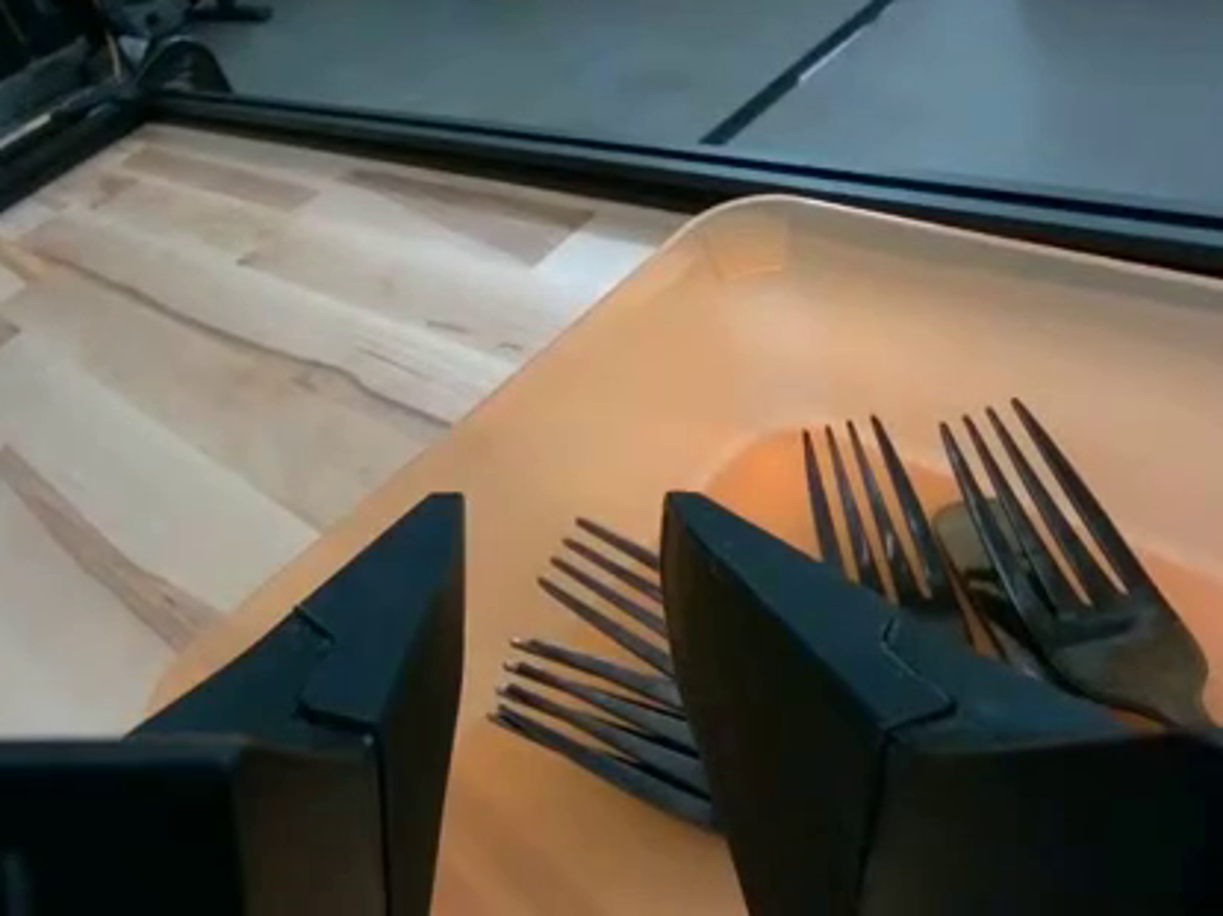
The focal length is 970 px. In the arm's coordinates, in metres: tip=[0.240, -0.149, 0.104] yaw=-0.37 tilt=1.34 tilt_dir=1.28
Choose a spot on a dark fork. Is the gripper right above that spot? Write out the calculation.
Dark fork: at (1118, 646)
Going straight down, the gripper lands: below the image
Error right in the image ≈ 0.081 m
Error up in the image ≈ 0.041 m
Image right, in the arm's axes = (cos(yaw), sin(yaw)) = (cos(-0.37), sin(-0.37)) = (0.932, -0.362)
Image up, in the arm's axes = (-sin(yaw), cos(yaw)) = (0.362, 0.932)
Move = error right * image right + error up * image up = 0.081 * (0.932, -0.362) + 0.041 * (0.362, 0.932) = (0.090, 0.009) m
Target = tip + move = (0.240, -0.149) + (0.090, 0.009) = (0.330, -0.140) m
Distance to move = sqrt(0.090^2 + 0.009^2) = 0.090 m
Lined up (within 0.02 m)? 0.090 >= 0.02, so no
